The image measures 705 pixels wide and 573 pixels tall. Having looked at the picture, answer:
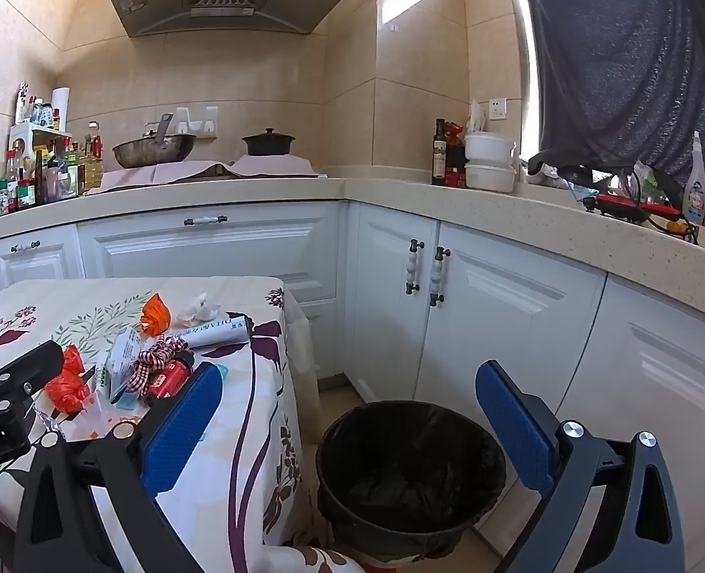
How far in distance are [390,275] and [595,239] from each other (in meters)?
0.52

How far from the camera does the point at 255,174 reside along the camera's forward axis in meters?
0.80

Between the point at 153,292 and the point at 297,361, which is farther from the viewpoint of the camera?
the point at 297,361

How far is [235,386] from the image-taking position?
26.9cm

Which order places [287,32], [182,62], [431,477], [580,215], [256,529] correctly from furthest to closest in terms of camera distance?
[287,32] > [182,62] > [431,477] > [580,215] > [256,529]

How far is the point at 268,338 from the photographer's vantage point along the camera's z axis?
1.180 feet

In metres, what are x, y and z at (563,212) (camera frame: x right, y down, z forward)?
(0.263, -0.090, 0.312)

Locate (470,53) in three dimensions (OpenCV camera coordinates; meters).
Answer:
(0.501, -0.974, 0.956)

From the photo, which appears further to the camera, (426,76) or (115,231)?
(426,76)

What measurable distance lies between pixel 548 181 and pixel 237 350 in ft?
3.25

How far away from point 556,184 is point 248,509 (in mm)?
1058

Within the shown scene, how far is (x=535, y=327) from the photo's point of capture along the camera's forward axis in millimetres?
406

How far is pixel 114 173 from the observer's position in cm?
71.7

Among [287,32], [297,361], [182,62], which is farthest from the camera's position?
[287,32]

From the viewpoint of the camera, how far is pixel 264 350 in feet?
1.09

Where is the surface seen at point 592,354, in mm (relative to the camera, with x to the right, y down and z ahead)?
(322, 94, 315)

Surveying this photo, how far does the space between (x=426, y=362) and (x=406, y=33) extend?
43.91 inches

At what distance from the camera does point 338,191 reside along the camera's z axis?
2.856 ft

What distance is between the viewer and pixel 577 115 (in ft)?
2.29

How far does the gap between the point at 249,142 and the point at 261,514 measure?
111.4 cm

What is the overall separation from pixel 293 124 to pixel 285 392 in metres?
1.26

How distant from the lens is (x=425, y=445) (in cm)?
48.8

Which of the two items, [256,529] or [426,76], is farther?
[426,76]
